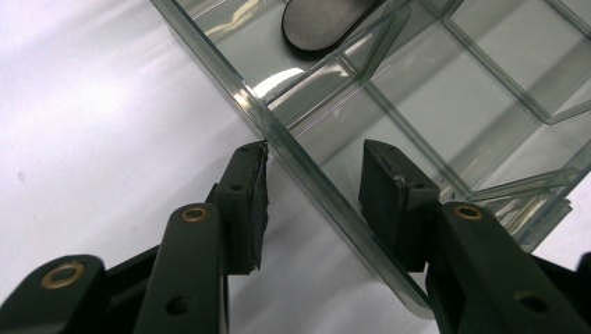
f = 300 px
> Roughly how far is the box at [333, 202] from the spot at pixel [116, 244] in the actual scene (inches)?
3.1
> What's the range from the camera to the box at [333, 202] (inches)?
2.8
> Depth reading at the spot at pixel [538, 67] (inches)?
5.1
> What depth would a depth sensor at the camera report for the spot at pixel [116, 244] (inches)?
4.0
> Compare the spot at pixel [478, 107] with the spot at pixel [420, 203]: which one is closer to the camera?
spot at pixel [420, 203]
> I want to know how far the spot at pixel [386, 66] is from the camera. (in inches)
4.9
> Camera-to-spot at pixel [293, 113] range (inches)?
4.6
